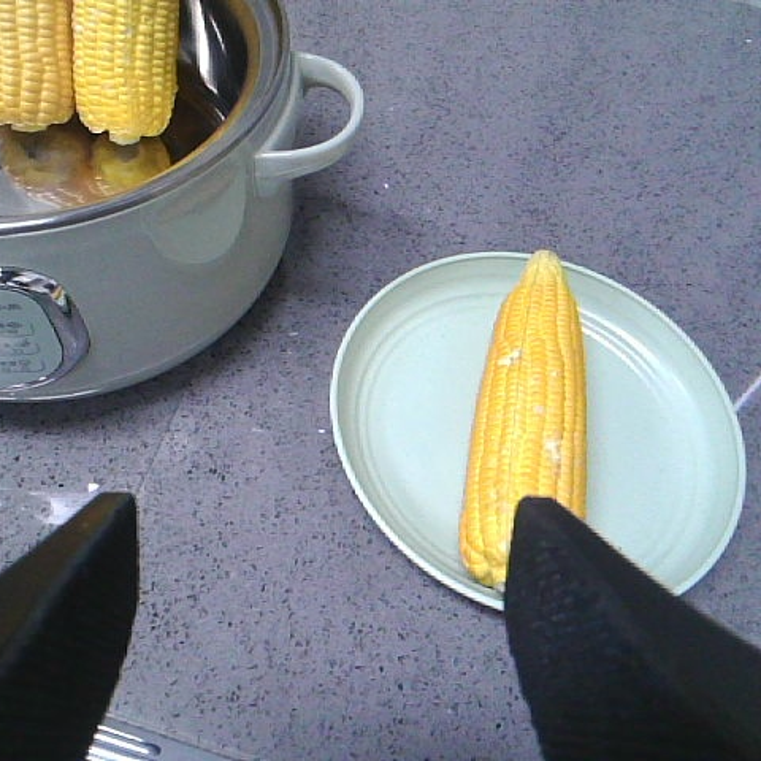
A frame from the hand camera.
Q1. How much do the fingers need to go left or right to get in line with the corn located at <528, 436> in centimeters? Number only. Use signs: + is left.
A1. -8.9

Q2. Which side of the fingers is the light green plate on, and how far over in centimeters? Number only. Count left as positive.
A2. -16.5

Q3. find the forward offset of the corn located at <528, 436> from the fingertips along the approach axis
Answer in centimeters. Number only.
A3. 20.7

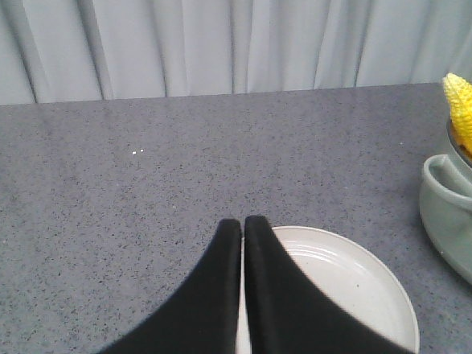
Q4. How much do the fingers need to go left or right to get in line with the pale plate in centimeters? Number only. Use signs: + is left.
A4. -11.2

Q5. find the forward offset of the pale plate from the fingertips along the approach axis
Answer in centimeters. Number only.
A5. 23.7

